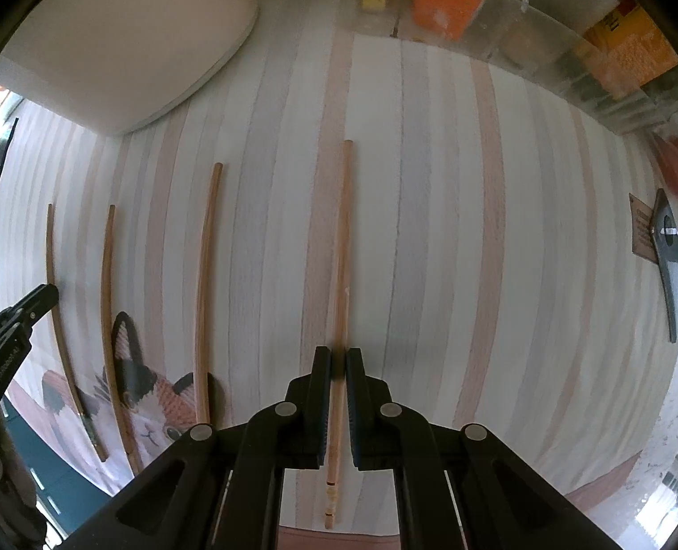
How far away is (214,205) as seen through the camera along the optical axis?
0.128 meters

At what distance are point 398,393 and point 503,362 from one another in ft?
0.194

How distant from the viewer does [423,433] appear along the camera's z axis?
60 mm

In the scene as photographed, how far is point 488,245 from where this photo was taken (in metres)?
0.118

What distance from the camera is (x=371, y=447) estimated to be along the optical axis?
60mm

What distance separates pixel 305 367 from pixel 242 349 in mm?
32

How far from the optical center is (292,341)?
11.9 centimetres

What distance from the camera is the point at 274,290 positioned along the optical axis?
12.0cm

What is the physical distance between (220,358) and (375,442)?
0.299 ft

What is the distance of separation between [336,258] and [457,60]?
142 millimetres

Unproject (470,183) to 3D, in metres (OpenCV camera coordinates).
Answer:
(0.065, -0.045, 0.118)

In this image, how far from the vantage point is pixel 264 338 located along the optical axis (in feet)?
0.394

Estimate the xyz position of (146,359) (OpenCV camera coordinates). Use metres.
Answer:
(-0.116, 0.050, 0.129)

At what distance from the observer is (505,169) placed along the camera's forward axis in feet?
0.382
